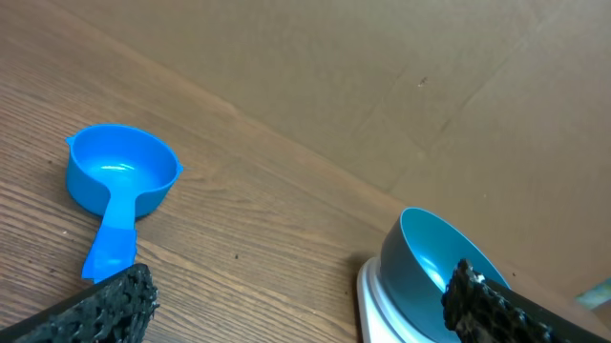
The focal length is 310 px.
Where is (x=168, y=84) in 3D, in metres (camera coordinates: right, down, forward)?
(-0.230, -0.147, 0.515)

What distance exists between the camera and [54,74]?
37.4 cm

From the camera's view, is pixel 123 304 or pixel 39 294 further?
pixel 39 294

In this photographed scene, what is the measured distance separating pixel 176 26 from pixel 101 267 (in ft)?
1.54

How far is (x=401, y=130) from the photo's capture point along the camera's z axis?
2.041 feet

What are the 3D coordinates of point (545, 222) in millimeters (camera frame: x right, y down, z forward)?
(574, 121, 736)

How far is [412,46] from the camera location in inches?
21.50

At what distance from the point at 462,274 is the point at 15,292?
258mm

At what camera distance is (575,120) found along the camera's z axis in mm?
612

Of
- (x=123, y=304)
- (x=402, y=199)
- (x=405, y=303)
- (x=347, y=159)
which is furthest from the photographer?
(x=402, y=199)

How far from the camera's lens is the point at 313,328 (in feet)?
0.99

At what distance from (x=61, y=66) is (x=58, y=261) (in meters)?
0.30

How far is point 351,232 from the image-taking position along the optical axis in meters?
0.48

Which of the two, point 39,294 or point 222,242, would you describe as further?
point 222,242

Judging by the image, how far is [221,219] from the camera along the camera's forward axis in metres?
0.34

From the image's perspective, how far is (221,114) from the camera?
1.763 ft

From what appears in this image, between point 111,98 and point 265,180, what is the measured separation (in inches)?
9.01
